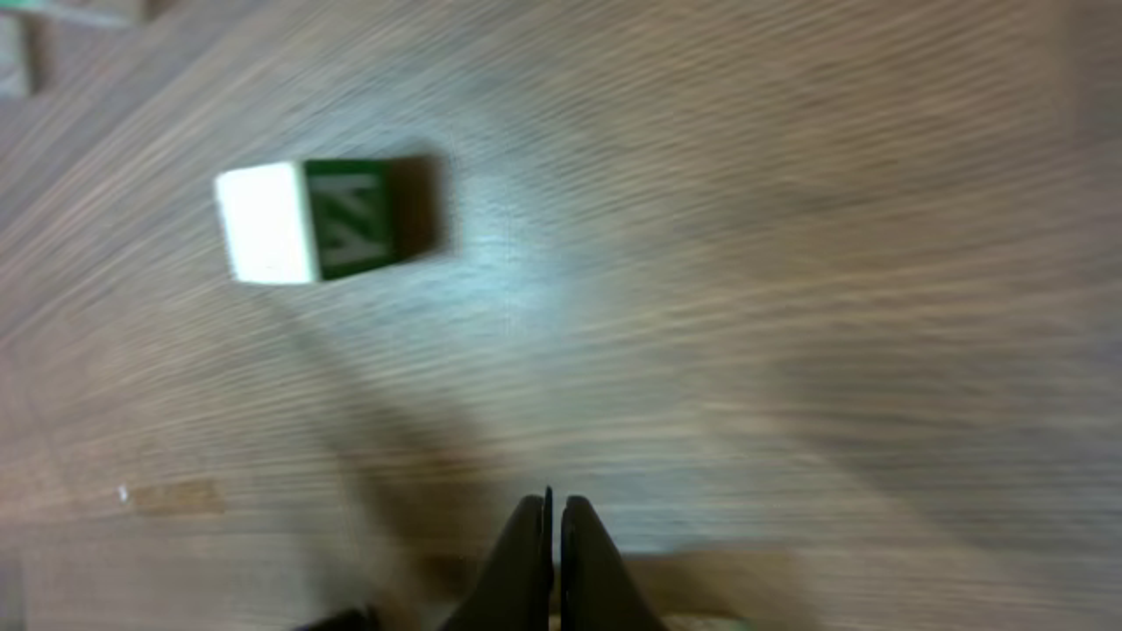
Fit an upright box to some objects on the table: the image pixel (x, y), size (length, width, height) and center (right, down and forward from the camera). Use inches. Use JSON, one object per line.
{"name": "green and white cube", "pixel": [326, 219], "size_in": [1.3, 1.2, 1.2], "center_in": [-2.6, -1.0, 6.0]}

